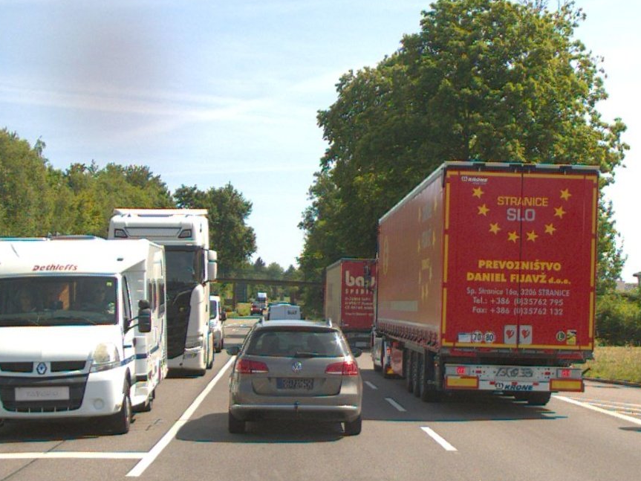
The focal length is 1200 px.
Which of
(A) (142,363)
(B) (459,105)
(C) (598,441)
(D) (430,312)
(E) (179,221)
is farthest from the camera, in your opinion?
(B) (459,105)

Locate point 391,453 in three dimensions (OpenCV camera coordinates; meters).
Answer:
(0.83, 2.38, 13.91)

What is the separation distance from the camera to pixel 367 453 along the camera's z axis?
1424 cm

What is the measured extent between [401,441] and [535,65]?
151 feet

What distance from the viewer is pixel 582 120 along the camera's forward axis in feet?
191

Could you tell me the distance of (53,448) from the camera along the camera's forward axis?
14.3 m

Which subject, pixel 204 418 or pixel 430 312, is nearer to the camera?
pixel 204 418

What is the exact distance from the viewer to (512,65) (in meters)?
60.1

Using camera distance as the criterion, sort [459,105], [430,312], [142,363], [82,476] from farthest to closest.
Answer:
[459,105]
[430,312]
[142,363]
[82,476]

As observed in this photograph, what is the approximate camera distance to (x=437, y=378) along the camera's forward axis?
21650 millimetres

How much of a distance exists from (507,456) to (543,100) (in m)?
44.9

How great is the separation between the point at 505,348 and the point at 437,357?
2583mm

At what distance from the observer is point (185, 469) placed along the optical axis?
40.4ft

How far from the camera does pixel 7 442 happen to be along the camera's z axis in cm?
1507

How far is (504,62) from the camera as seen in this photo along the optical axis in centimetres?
5809

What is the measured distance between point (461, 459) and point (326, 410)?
6.11ft

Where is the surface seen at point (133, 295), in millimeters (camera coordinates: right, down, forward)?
(-2645, 743, 16980)

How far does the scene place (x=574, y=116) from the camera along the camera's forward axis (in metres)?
61.0

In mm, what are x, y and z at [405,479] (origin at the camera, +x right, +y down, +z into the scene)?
(833, 2233, 11634)

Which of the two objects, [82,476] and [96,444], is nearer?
[82,476]

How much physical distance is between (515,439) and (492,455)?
84.5 inches

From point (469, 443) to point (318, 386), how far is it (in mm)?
2270
